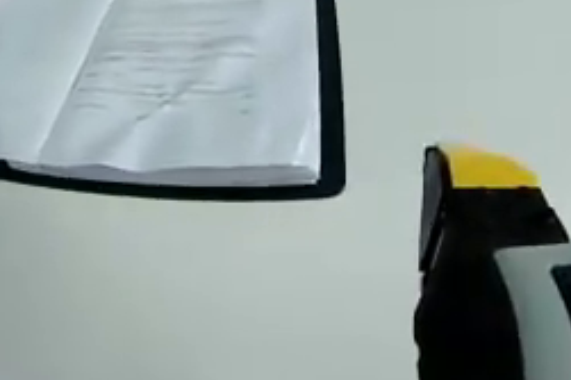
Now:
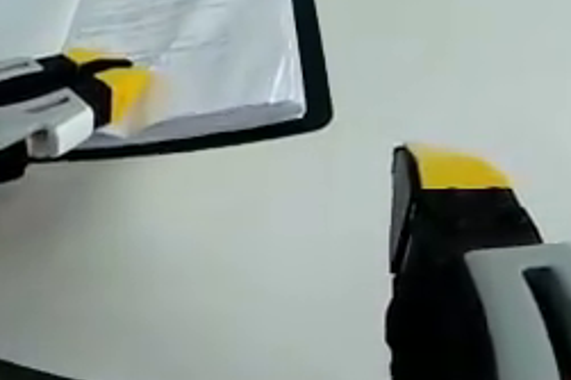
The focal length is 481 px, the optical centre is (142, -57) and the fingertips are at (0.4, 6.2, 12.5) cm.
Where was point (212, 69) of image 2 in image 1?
[233, 120]
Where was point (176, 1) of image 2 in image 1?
[201, 41]
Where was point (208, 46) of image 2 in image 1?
[230, 95]
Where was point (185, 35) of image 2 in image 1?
[208, 79]
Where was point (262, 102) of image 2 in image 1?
[281, 164]
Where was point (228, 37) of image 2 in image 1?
[252, 90]
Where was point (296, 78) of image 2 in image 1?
[315, 141]
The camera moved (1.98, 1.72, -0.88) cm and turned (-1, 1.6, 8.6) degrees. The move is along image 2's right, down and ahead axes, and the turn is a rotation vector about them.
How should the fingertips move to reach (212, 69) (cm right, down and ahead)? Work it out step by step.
Same point in image 1: (233, 120)
Lens distortion: too large to triangulate
Depth ~ 29.4 cm
Right of the camera ~ 4.4 cm
Down from the camera ~ 7.9 cm
From the fingertips = (right, down, depth) - fingertips = (4.4, 7.9, 29.4) - (0.4, 6.2, 12.5) = (4.0, 1.7, 16.9) cm
Between the fingers? no
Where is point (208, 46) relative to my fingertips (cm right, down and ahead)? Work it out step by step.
Same point in image 1: (230, 95)
Lens distortion: too large to triangulate
Depth ~ 31.5 cm
Right of the camera ~ 4.4 cm
Down from the camera ~ 6.9 cm
From the fingertips = (right, down, depth) - fingertips = (4.4, 6.9, 31.5) - (0.4, 6.2, 12.5) = (4.0, 0.7, 19.0) cm
Between the fingers? no
